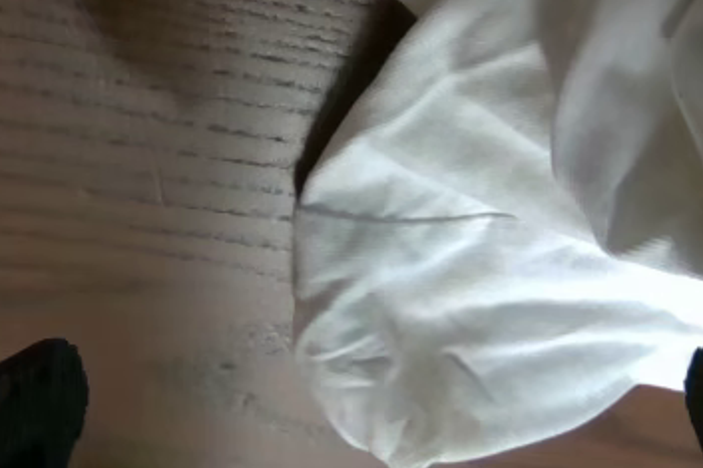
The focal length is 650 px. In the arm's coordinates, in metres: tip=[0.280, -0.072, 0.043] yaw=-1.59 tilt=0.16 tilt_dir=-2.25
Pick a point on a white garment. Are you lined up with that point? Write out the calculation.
White garment: at (674, 148)
Spot straight below the gripper: (358, 195)
Gap right in the image ≈ 0.042 m
Gap up in the image ≈ 0.031 m
Image right, in the arm's axes = (cos(yaw), sin(yaw)) = (cos(-1.59), sin(-1.59)) = (-0.019, -1.000)
Image up, in the arm's axes = (-sin(yaw), cos(yaw)) = (1.000, -0.019)
Move = gap right × image right + gap up × image up = 0.042 × (-0.019, -1.000) + 0.031 × (1.000, -0.019) = (0.030, -0.043) m
New position = tip + move = (0.280, -0.072) + (0.030, -0.043) = (0.310, -0.115) m
Distance to move = √(0.030² + (-0.043)²) = 0.052 m
Lined up (within 0.02 m)? 0.052 ≥ 0.02, so no
